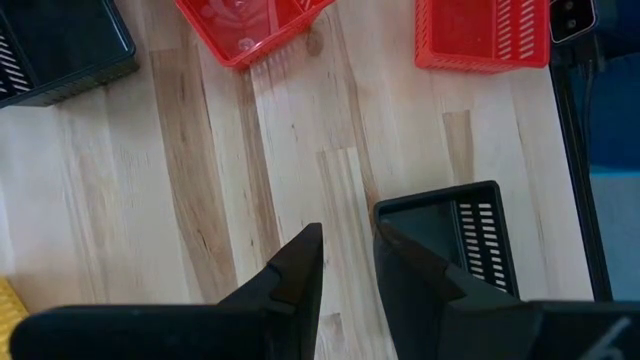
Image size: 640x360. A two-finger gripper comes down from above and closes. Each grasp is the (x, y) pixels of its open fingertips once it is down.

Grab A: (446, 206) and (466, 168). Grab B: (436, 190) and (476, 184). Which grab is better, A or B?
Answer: A

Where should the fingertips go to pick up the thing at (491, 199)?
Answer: [[448, 207], [466, 166]]

